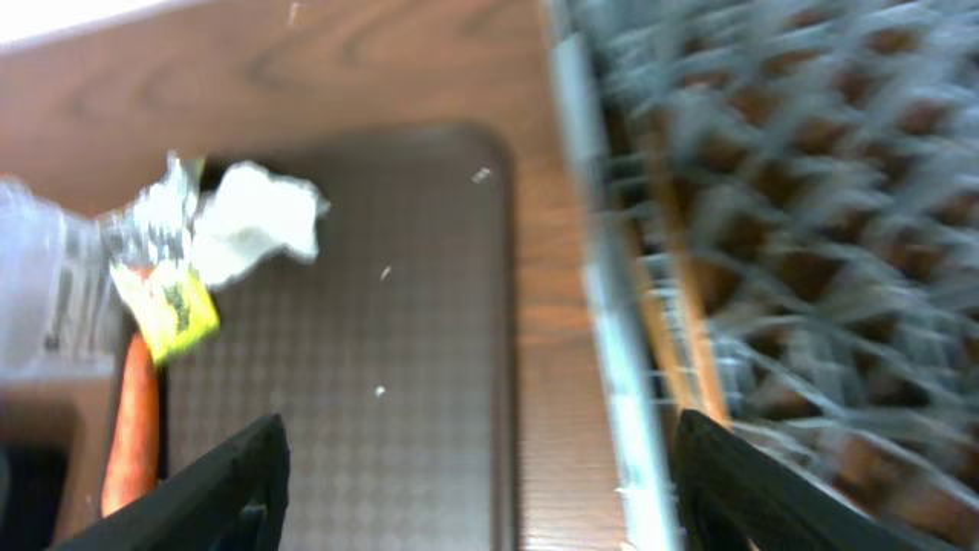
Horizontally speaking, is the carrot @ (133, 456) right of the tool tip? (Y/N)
N

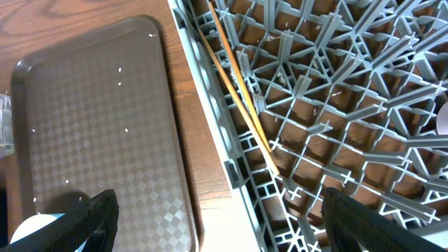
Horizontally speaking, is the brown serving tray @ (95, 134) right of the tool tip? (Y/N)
N

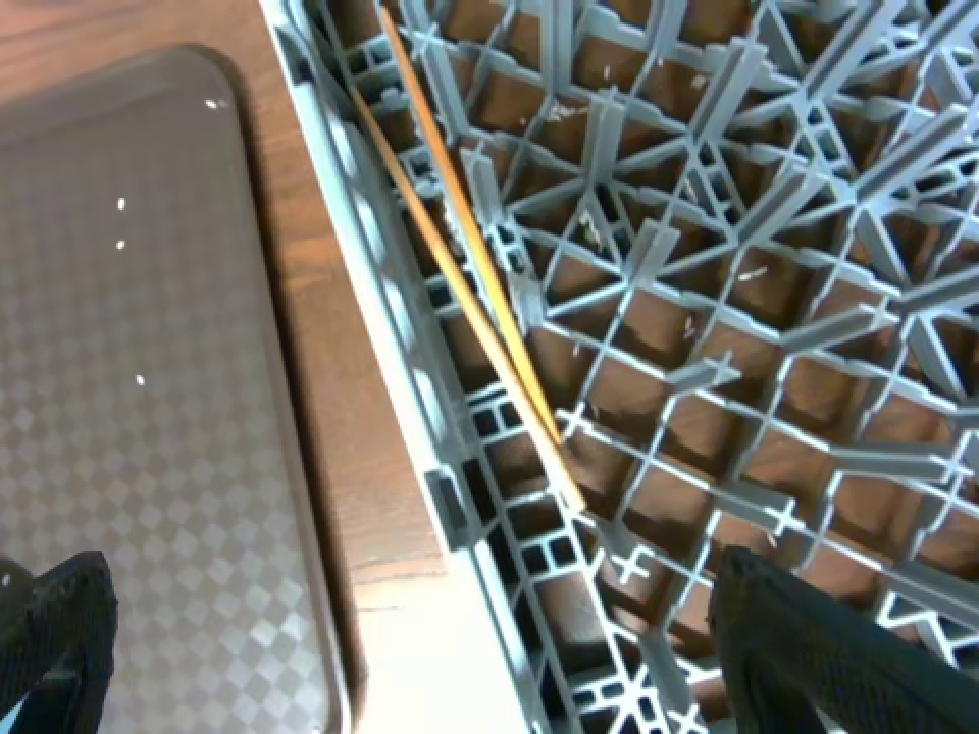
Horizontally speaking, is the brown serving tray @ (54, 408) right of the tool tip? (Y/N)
N

